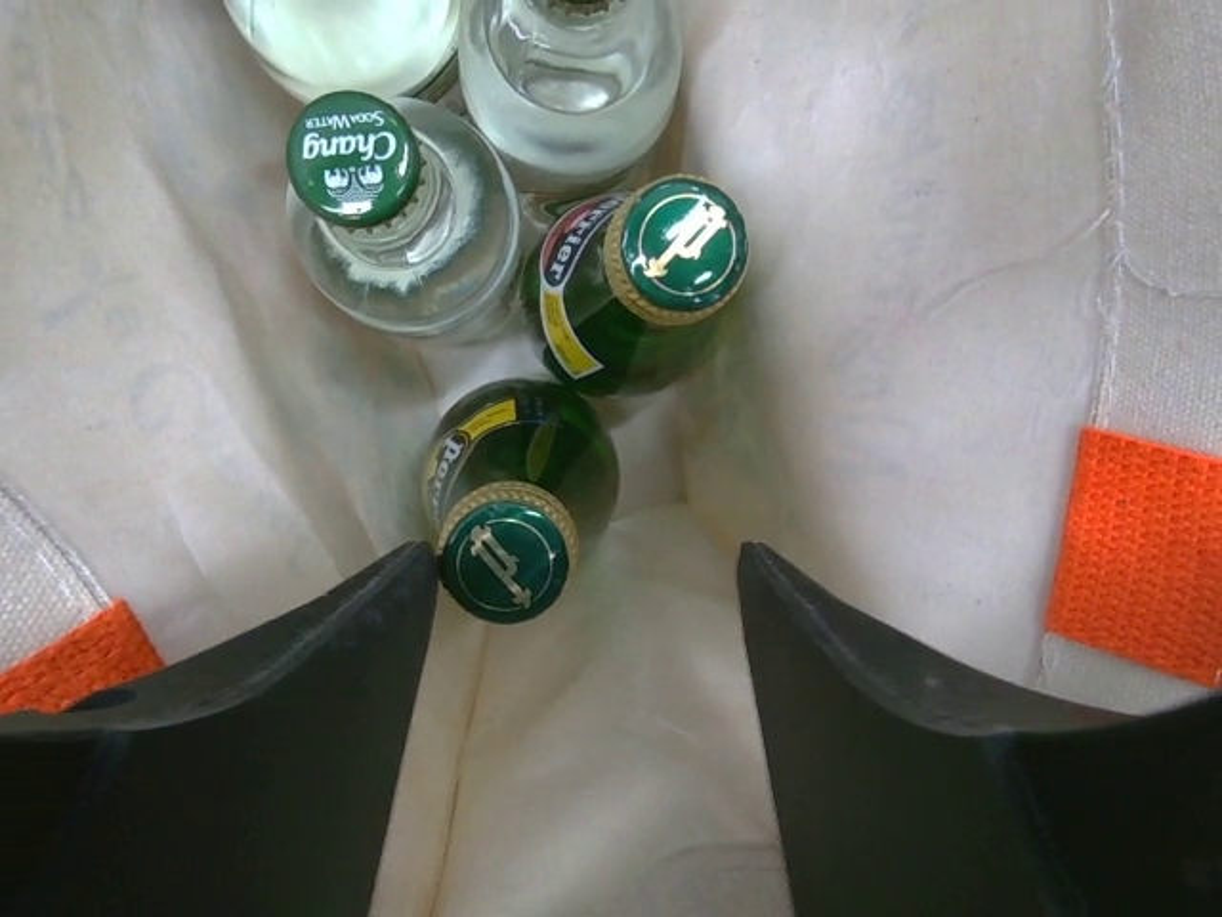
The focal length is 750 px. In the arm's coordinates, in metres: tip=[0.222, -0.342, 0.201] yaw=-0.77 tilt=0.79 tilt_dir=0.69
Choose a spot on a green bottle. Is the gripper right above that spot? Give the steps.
Green bottle: pixel (524, 463)
Going straight down, the gripper lands at: (583, 560)
Gap right in the picture ~ -0.013 m
Gap up in the picture ~ 0.014 m
Picture right, in the arm's axes = (cos(yaw), sin(yaw)) = (cos(-0.77), sin(-0.77)) = (0.718, -0.696)
Picture up, in the arm's axes = (-sin(yaw), cos(yaw)) = (0.696, 0.718)
Move = gap right * picture right + gap up * picture up = -0.013 * (0.718, -0.696) + 0.014 * (0.696, 0.718) = (0.000, 0.019) m
Target = tip + move = (0.222, -0.342) + (0.000, 0.019) = (0.222, -0.323) m
Distance to move = sqrt(0.000**2 + 0.019**2) = 0.019 m
Lined up (within 0.02 m)? 0.019 < 0.02, so yes
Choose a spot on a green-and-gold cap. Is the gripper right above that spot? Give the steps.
Green-and-gold cap: pixel (506, 558)
Going straight down, the gripper lands at: (583, 560)
Gap right in the picture ~ -0.015 m
Gap up in the picture ~ 0.001 m
Picture right, in the arm's axes = (cos(yaw), sin(yaw)) = (cos(-0.77), sin(-0.77)) = (0.718, -0.696)
Picture up, in the arm's axes = (-sin(yaw), cos(yaw)) = (0.696, 0.718)
Move = gap right * picture right + gap up * picture up = -0.015 * (0.718, -0.696) + 0.001 * (0.696, 0.718) = (-0.010, 0.011) m
Target = tip + move = (0.222, -0.342) + (-0.010, 0.011) = (0.212, -0.331) m
Distance to move = sqrt((-0.010)**2 + 0.011**2) = 0.015 m
Lined up (within 0.02 m)? 0.015 < 0.02, so yes
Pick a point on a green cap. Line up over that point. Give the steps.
Green cap: pixel (354, 151)
Going straight down, the gripper lands at: (583, 560)
Gap right in the picture ~ -0.045 m
Gap up in the picture ~ 0.083 m
Picture right, in the arm's axes = (cos(yaw), sin(yaw)) = (cos(-0.77), sin(-0.77)) = (0.718, -0.696)
Picture up, in the arm's axes = (-sin(yaw), cos(yaw)) = (0.696, 0.718)
Move = gap right * picture right + gap up * picture up = -0.045 * (0.718, -0.696) + 0.083 * (0.696, 0.718) = (0.025, 0.091) m
Target = tip + move = (0.222, -0.342) + (0.025, 0.091) = (0.247, -0.251) m
Distance to move = sqrt(0.025**2 + 0.091**2) = 0.094 m
Lined up to begin with (within 0.02 m)? 0.094 >= 0.02, so no
